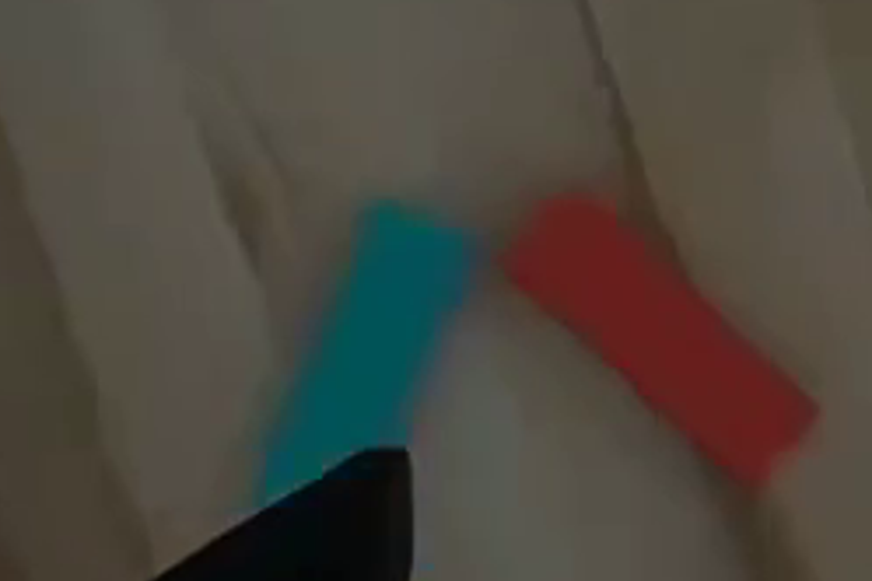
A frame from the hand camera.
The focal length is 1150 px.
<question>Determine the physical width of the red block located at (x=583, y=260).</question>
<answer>In reality, the red block located at (x=583, y=260) is 25 millimetres wide.</answer>
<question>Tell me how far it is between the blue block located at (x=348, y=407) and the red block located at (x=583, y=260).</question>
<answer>distance from the blue block located at (x=348, y=407) to the red block located at (x=583, y=260) is roughly 60 millimetres</answer>
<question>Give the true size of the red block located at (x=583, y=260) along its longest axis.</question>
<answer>The physical length of the red block located at (x=583, y=260) comes to roughly 77 millimetres.</answer>
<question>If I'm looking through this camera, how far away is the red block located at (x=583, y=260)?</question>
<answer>The red block located at (x=583, y=260) lies at roughly 253 millimetres from the camera.</answer>
